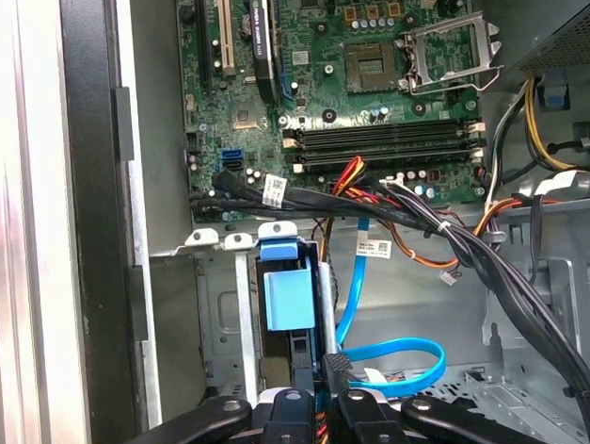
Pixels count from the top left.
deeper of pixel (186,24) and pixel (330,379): pixel (186,24)
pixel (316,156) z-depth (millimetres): 303
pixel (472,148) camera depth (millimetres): 293
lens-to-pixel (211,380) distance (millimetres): 315
